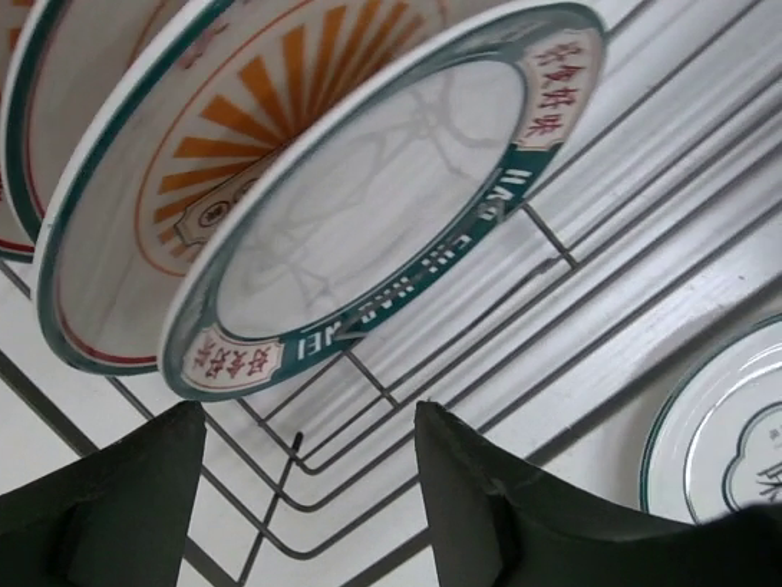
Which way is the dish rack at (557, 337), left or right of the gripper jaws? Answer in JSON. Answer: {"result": "right"}
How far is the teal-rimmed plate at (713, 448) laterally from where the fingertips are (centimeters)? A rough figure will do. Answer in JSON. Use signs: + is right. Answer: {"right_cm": 21}
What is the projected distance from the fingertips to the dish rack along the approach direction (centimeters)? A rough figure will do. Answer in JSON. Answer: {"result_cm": 11}
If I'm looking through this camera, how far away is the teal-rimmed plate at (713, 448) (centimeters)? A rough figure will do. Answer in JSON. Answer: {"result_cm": 30}
